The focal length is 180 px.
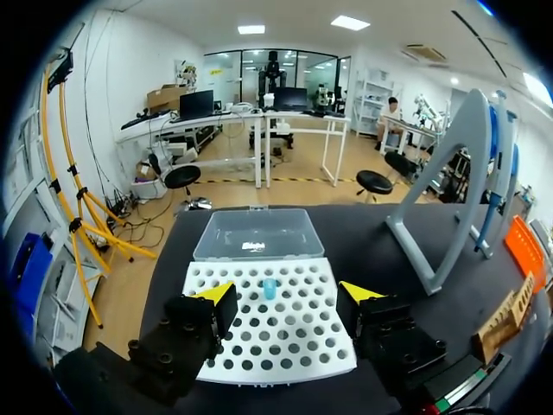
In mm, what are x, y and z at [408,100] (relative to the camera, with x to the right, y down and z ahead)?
(3293, -3119, 3374)

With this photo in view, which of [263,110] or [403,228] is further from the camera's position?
[263,110]

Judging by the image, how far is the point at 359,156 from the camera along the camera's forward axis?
277.5 centimetres

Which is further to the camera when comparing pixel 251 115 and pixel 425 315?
pixel 251 115

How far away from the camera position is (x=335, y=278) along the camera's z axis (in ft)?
0.719

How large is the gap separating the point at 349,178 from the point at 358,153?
3.644 ft

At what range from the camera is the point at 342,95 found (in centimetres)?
454.9

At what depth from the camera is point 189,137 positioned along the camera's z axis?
2376mm

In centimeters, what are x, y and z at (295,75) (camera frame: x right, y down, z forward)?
(29.4, -411.0, 419.5)

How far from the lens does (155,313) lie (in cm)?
15.8

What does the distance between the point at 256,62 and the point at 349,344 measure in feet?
19.292

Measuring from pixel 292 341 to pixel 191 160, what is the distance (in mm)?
2694

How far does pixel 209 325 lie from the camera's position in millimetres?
69

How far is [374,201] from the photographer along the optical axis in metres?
1.729

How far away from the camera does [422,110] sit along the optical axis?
2.000 metres

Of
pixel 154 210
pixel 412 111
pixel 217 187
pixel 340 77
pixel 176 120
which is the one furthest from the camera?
pixel 340 77

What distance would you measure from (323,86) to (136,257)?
238.7 cm

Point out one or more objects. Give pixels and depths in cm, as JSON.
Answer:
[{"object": "white tip box", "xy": [298, 345], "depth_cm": 10.4}]
